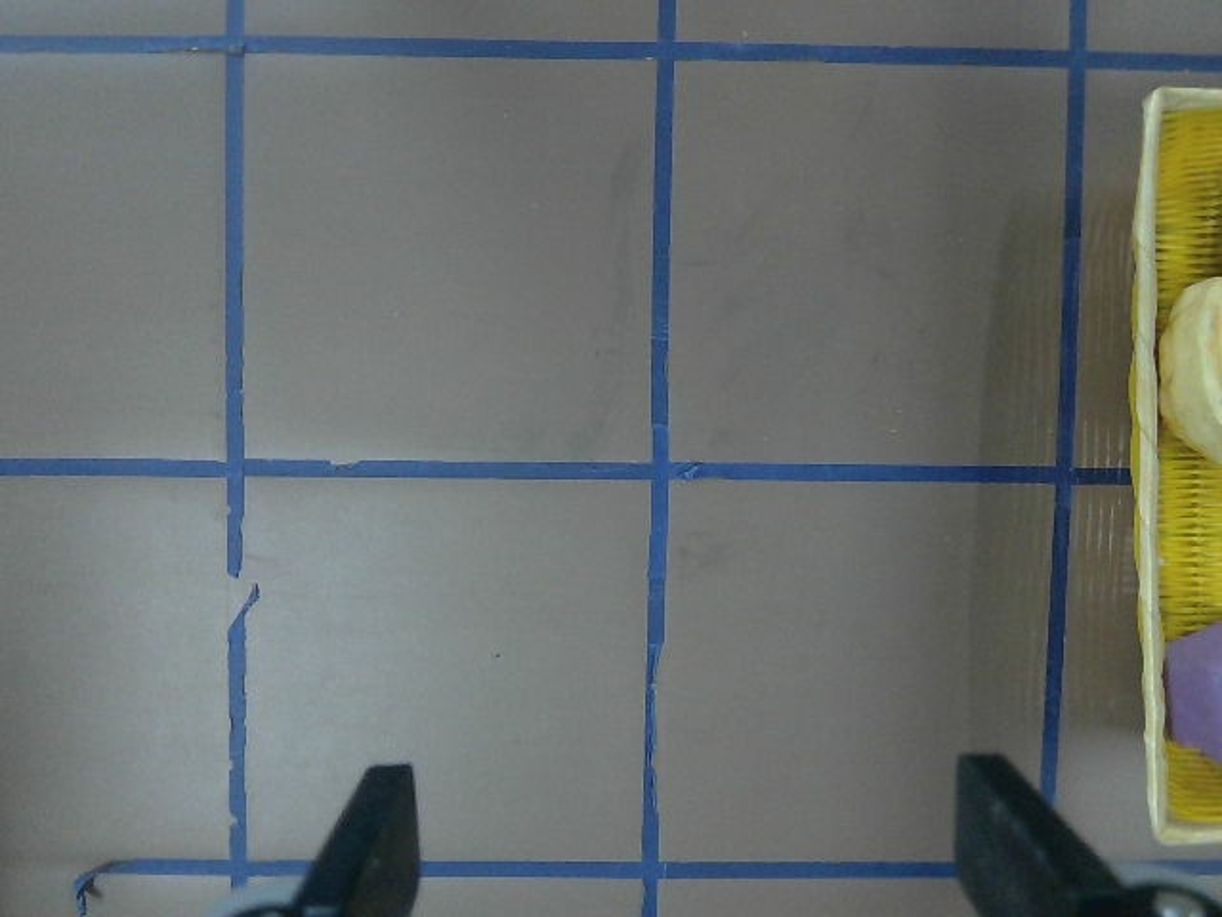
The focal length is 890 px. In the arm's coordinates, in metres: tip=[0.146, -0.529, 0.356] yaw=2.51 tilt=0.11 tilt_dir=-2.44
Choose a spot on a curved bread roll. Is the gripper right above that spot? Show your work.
Curved bread roll: pixel (1190, 348)
Where the gripper would land: (626, 563)
Error right in the image ≈ 0.299 m
Error up in the image ≈ 0.113 m
Image right, in the arm's axes = (cos(yaw), sin(yaw)) = (cos(2.51), sin(2.51)) = (-0.807, 0.590)
Image up, in the arm's axes = (-sin(yaw), cos(yaw)) = (-0.590, -0.807)
Move = error right × image right + error up × image up = 0.299 × (-0.807, 0.590) + 0.113 × (-0.590, -0.807) = (-0.308, 0.085) m
New position = tip + move = (0.146, -0.529) + (-0.308, 0.085) = (-0.162, -0.444) m
Distance to move = √((-0.308)² + 0.085²) = 0.320 m
Lined up (within 0.02 m)? 0.320 ≥ 0.02, so no
